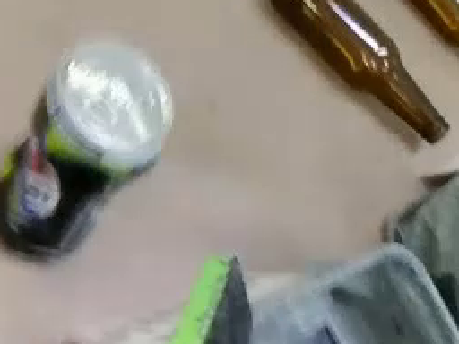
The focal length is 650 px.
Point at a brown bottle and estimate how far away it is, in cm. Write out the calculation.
Position in the image: (311, 0)
Edge pixels: (344, 78), (386, 37)
Size in the image = sqrt((386 - 344)^2 + (78 - 37)^2) = 59 px
Physical size ≈ 5.0 cm
Distance = focal length * physical size / size in the image = 650 * 5.0 / 59 = 55.1 cm
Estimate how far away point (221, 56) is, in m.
0.50
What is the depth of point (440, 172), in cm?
56.9
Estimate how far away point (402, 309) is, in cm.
41.6
